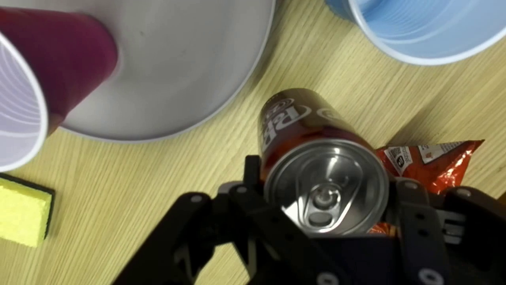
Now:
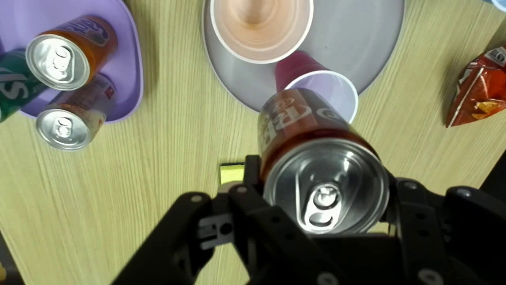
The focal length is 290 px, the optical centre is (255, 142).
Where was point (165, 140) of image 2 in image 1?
out of view
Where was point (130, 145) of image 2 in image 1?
out of view
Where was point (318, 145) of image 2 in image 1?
moved
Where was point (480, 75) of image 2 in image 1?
hidden
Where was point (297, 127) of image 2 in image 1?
moved
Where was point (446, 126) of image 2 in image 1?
hidden
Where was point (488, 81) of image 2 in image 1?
hidden
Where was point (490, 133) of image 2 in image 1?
hidden
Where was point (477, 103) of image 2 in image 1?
hidden
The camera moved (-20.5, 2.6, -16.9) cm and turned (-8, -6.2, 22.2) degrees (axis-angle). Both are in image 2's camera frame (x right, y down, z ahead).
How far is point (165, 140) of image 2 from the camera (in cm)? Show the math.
Same point in image 1: out of view, so can't triangulate
Depth ≈ 45.8 cm
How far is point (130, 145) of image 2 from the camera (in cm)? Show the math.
Same point in image 1: out of view, so can't triangulate
Depth ≈ 45.7 cm
